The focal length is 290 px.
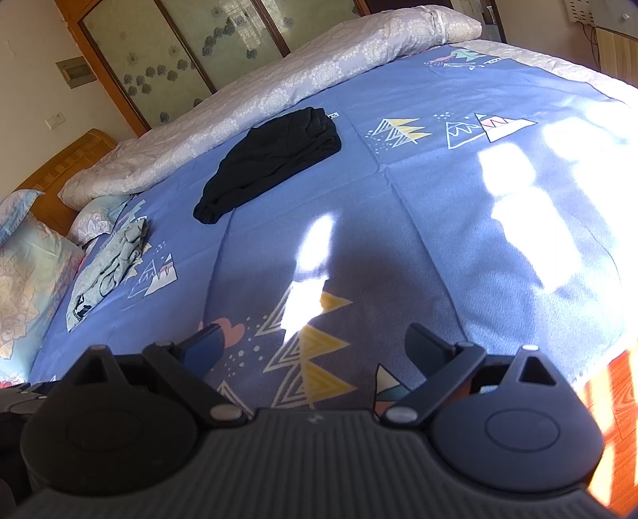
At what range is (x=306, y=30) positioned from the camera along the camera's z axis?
5.606 ft

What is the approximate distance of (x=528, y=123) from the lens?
314 mm

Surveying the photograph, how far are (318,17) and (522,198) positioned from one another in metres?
2.192

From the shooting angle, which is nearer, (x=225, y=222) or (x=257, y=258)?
(x=257, y=258)

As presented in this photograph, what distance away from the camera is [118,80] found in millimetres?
1684

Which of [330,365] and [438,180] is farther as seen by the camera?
[438,180]

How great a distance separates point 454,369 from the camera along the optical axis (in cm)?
7.1

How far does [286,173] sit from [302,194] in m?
0.082

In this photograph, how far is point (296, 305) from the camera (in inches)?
10.84

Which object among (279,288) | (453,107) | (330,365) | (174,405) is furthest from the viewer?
(453,107)

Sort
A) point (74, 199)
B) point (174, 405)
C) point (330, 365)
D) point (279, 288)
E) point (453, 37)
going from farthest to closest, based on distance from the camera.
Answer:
point (74, 199) > point (453, 37) > point (279, 288) > point (330, 365) > point (174, 405)

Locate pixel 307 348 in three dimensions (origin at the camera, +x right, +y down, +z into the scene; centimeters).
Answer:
(-0.7, 7.4, 23.2)

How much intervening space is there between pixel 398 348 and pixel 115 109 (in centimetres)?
261.6

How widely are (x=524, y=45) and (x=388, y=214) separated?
7.029 ft

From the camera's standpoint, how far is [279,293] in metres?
0.298

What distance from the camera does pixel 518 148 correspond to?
0.290 meters

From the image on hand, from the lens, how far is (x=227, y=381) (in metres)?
0.240

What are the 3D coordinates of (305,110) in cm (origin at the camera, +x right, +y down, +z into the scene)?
(-2.1, -28.4, 53.1)

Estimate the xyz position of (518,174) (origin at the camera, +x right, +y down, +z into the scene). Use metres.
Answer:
(0.224, -0.091, 0.264)

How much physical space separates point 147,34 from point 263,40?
93.2 cm

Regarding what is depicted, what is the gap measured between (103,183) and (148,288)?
3.007 ft

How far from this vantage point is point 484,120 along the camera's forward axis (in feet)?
1.193

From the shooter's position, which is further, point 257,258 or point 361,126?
point 361,126
